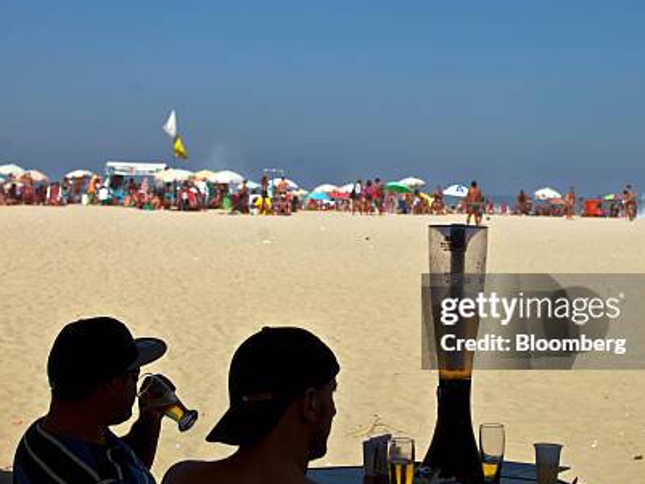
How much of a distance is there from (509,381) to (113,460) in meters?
6.38

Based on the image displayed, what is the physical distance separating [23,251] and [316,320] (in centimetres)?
872

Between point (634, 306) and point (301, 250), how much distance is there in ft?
27.9

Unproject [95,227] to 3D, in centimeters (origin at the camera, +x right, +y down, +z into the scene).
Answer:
(-554, -36, 2606)

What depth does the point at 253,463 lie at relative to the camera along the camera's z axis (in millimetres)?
1868

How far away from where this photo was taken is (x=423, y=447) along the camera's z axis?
6112 millimetres

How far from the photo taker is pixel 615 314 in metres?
12.1

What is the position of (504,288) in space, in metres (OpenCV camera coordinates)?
(2.37, 0.61, 13.84)

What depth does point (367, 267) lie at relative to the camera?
1686 cm

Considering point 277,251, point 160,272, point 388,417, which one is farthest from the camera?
point 277,251

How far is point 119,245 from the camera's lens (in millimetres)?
20142

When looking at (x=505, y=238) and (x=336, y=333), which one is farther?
(x=505, y=238)

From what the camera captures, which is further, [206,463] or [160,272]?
[160,272]

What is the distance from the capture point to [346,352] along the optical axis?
930 centimetres

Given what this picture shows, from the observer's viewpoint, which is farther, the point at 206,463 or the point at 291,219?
the point at 291,219

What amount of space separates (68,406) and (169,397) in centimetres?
52

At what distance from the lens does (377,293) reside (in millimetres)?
13525

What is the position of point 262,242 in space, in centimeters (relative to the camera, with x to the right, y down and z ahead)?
(-123, 0, 2208)

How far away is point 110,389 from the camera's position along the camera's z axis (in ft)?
7.59

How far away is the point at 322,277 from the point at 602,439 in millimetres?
8758

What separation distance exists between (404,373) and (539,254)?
11883mm

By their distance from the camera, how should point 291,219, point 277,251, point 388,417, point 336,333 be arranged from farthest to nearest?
point 291,219, point 277,251, point 336,333, point 388,417

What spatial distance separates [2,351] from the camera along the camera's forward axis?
9041 millimetres
